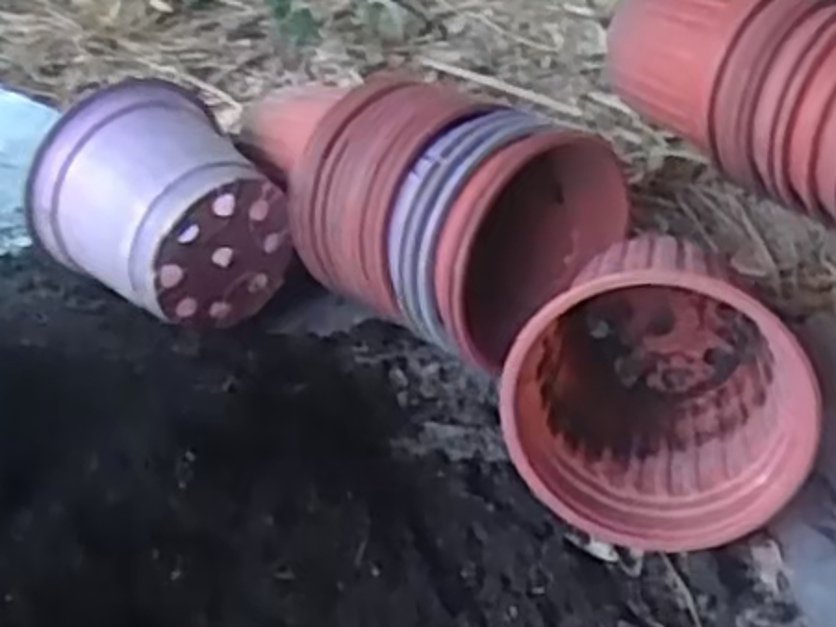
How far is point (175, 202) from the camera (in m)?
0.834
